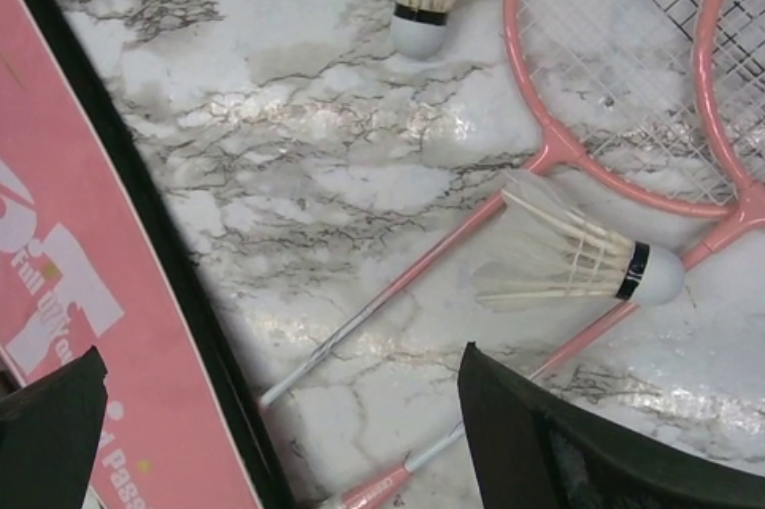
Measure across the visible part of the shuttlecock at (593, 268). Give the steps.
Physical span: about 7.6 cm
Opposite edges: (502, 237), (673, 296)
Span in pixels = sqrt((673 - 502)^2 + (296 - 237)^2) = 181 px
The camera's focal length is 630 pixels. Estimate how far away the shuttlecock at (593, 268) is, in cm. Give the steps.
Distance from the camera = focal length * physical span / span in pixels = 630 * 7.6 / 181 = 26.5 cm
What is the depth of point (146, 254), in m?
0.389
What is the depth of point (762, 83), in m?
0.261
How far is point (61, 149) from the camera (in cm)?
40.6
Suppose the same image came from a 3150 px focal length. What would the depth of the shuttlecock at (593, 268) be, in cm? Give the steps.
Distance from the camera = focal length * physical span / span in pixels = 3150 * 7.6 / 181 = 132.3 cm
